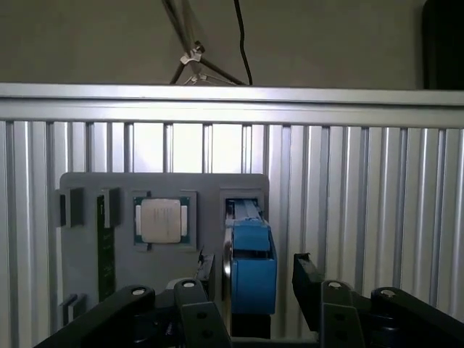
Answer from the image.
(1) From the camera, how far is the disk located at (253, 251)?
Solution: The camera is 0.142 meters from the disk located at (253, 251).
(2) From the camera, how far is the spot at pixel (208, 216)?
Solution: The camera is 0.283 meters from the spot at pixel (208, 216).
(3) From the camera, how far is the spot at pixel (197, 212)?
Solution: The camera is 0.282 meters from the spot at pixel (197, 212).
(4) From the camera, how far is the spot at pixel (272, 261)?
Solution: The camera is 0.135 meters from the spot at pixel (272, 261).
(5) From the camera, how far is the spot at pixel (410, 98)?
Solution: The camera is 0.297 meters from the spot at pixel (410, 98).
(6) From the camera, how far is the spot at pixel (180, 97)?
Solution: The camera is 0.289 meters from the spot at pixel (180, 97).
